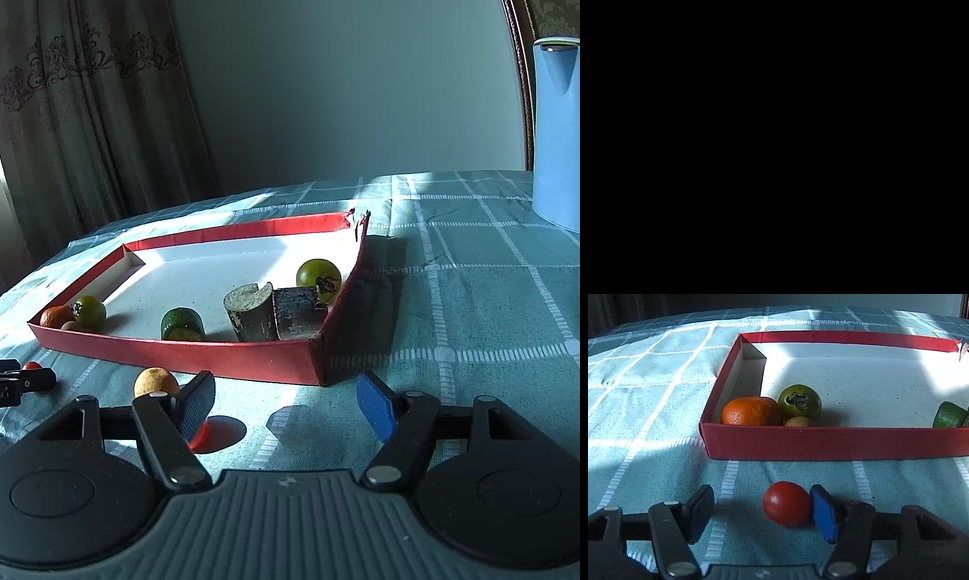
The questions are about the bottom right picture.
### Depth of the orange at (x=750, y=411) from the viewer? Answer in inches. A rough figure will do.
I'd estimate 7in.

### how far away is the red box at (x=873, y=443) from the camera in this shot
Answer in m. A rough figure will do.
The depth is 0.18m.

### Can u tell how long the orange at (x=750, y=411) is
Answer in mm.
It comes to about 43mm.

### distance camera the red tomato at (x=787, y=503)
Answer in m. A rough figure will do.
0.15m, roughly.

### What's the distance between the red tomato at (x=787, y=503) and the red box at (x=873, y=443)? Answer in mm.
~75mm

